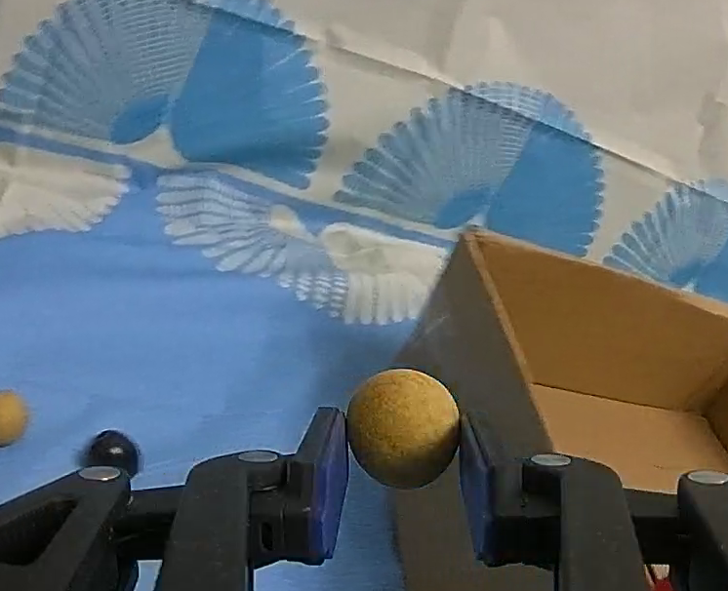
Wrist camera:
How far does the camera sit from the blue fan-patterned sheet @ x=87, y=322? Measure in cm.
approx. 42.7 cm
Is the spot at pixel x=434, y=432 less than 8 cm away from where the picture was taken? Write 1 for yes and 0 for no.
0
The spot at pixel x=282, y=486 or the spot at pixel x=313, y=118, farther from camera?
the spot at pixel x=313, y=118
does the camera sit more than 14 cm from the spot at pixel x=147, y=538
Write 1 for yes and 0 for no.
0
